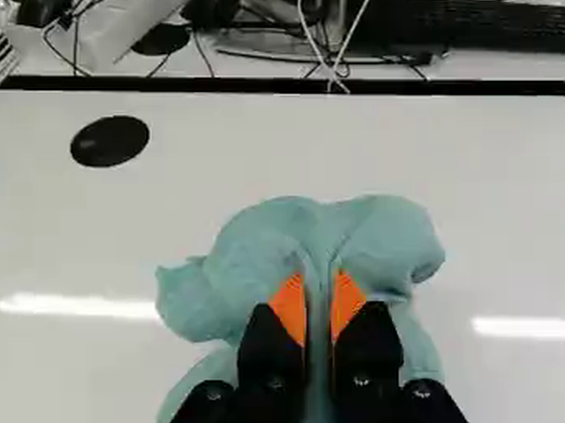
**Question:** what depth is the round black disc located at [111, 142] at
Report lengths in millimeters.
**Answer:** 484

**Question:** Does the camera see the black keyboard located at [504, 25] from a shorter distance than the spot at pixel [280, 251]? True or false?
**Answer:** false

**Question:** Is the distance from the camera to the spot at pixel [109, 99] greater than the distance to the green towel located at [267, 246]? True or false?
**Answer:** true

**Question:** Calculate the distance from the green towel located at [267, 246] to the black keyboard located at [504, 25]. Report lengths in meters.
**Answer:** 0.548

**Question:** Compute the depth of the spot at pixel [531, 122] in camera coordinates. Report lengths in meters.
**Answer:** 0.467

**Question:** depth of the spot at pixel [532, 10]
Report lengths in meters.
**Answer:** 0.577

